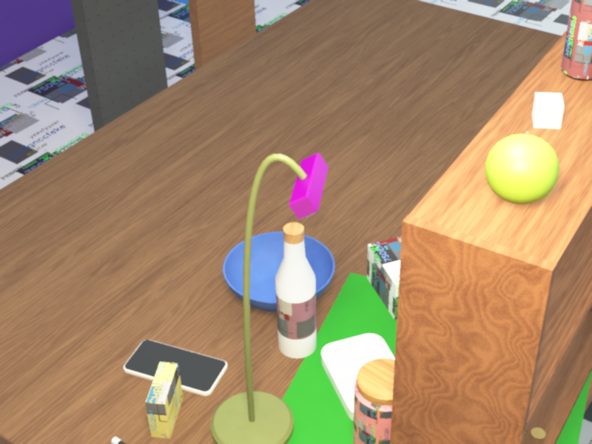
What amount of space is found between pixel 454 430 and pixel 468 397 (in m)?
0.06

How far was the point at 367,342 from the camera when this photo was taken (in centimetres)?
144.9

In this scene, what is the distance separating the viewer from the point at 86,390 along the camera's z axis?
54.70 inches

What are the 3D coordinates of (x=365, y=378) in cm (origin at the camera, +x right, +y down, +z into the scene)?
(9.0, 20.3, 119.2)

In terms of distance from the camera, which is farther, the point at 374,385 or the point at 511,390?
the point at 374,385

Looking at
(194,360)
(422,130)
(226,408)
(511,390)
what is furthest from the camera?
(422,130)

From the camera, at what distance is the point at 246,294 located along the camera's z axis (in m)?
1.16

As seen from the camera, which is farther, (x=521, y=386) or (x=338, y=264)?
(x=338, y=264)

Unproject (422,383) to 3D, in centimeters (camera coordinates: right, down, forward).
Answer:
(14.3, 18.3, 104.2)

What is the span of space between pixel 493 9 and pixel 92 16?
7.519ft

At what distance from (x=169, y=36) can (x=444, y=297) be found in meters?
3.08

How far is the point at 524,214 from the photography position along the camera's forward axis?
931mm

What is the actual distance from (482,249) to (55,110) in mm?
2723

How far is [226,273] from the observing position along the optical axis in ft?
4.99

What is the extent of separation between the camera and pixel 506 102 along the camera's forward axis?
111.3cm

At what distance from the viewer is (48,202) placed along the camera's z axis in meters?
1.79

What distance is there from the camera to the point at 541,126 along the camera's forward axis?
1.06m
